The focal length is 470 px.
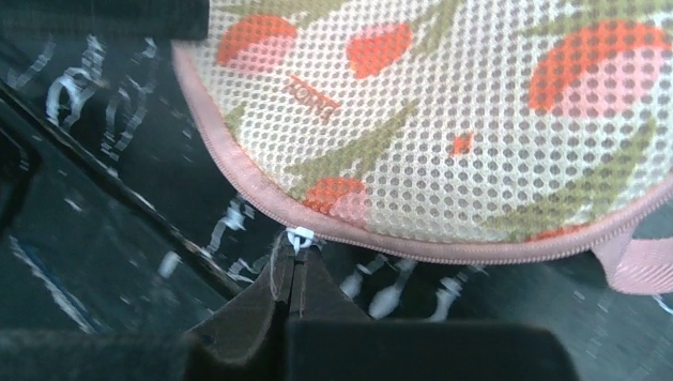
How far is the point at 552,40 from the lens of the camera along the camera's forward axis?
0.383 ft

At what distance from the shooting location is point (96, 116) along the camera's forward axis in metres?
0.251

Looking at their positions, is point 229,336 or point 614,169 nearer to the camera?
point 229,336

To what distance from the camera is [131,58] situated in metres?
0.245

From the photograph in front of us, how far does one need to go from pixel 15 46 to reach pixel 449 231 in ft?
0.975

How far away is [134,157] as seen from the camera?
9.40 inches

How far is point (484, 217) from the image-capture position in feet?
0.380

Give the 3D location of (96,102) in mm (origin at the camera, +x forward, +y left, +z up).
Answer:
(252, 132, 49)

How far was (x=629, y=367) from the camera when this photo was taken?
0.155 metres

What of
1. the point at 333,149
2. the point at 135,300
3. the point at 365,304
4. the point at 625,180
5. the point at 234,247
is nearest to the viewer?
the point at 625,180

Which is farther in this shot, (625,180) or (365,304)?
(365,304)

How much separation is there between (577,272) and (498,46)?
8.8 cm

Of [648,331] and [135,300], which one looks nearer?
[648,331]

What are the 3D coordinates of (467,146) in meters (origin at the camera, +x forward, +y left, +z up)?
(0.119, -0.033, 0.011)

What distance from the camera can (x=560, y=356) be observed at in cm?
3.3

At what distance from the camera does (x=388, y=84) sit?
135mm

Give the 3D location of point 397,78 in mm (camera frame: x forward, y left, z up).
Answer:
(134, -17, 32)

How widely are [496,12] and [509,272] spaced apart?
92 millimetres

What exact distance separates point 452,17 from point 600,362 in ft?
0.407

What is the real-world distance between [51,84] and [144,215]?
0.347 feet

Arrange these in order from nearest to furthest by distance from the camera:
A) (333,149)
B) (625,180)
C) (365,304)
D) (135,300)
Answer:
(625,180), (333,149), (365,304), (135,300)

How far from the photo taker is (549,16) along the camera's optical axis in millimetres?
119
